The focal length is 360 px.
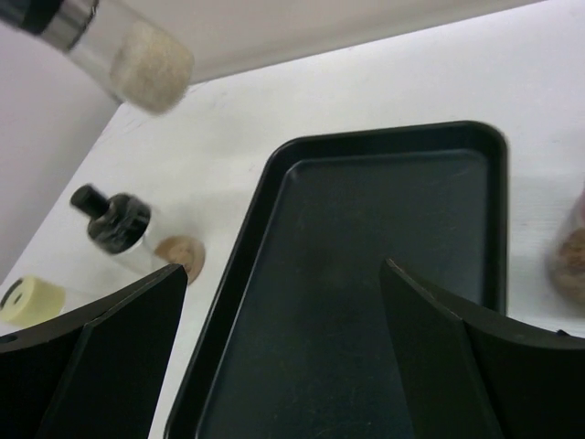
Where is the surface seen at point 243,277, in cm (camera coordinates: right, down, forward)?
(-5.1, 5.5, 36.1)

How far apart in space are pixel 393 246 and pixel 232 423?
0.660 ft

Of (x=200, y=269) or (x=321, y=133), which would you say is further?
(x=321, y=133)

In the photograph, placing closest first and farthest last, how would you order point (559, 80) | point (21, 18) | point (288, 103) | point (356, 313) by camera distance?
point (21, 18) < point (356, 313) < point (559, 80) < point (288, 103)

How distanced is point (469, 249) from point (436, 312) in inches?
8.75

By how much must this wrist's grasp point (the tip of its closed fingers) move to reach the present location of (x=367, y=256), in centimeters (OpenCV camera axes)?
(7.1, 1.1, 17.3)

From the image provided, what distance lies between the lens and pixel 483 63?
1.260 feet

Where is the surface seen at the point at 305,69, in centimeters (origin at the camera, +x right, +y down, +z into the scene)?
(1.7, -22.4, 52.4)

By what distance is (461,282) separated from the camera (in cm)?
27.6

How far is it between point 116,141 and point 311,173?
1.485 feet

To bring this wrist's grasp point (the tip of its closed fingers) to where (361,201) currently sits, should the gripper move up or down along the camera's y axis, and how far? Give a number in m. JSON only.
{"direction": "up", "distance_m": 0.040}

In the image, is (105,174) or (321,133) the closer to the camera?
(321,133)

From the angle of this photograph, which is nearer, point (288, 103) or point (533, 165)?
point (533, 165)

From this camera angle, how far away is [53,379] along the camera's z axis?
0.225 ft

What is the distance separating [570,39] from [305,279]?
35.2 cm

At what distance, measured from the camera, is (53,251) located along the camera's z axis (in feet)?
1.840

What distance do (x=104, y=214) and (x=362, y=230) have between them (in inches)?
9.32

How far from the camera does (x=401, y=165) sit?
0.359 m

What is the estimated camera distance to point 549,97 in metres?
0.328

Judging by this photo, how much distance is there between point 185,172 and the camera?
1.692ft

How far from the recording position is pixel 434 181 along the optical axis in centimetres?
33.3

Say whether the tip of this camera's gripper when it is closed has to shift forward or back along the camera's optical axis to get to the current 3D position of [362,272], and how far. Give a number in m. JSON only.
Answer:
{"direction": "forward", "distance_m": 0.167}

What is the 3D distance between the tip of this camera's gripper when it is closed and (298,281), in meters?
0.194

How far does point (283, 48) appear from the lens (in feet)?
1.881

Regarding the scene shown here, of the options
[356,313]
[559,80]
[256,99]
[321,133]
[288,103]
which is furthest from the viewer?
[256,99]

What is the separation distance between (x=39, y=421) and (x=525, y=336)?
0.094 meters

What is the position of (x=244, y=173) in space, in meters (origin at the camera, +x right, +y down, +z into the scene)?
(-0.063, -0.062, 0.457)
